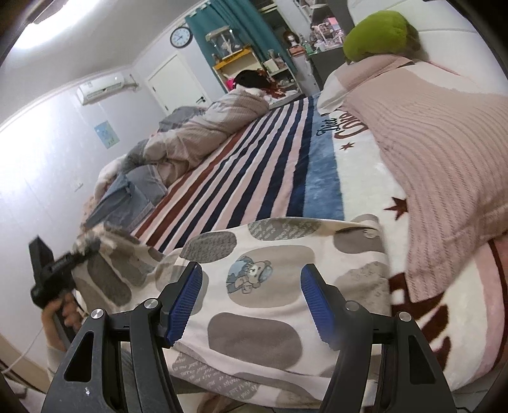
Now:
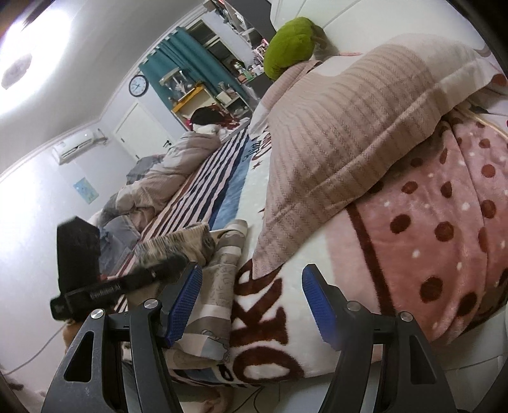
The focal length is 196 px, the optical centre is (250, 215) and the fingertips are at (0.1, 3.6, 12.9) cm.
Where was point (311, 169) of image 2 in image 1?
[486, 197]
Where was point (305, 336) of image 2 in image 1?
[460, 362]
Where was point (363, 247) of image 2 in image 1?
[502, 284]
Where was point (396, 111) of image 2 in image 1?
out of view
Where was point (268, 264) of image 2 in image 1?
[431, 287]
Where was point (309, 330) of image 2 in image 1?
[464, 357]
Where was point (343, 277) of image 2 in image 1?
[490, 309]
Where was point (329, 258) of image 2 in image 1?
[483, 289]
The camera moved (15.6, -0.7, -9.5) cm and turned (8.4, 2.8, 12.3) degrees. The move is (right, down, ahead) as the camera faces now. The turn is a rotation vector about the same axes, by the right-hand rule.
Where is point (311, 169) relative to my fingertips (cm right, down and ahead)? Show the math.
Same point in image 1: (486, 197)
Lens distortion: too large to triangulate
Depth: about 18.7 cm
Right of the camera: about 6.1 cm
Down from the camera: about -4.6 cm
Offset = (right, down, depth) - fingertips = (6.1, -4.6, 18.7) - (0.1, 3.6, 12.9) = (6.0, -8.2, 5.8) cm
Would the fingertips close on that exact spot? no
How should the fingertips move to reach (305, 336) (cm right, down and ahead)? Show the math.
Same point in image 1: (460, 362)
Lens distortion: too large to triangulate
Depth: about 13.4 cm
Right of the camera: about 4.5 cm
Down from the camera: about 9.9 cm
Offset = (right, down, depth) - fingertips = (4.5, 9.9, 13.4) - (0.1, 3.6, 12.9) = (4.4, 6.3, 0.5) cm
Would the fingertips close on that exact spot? no
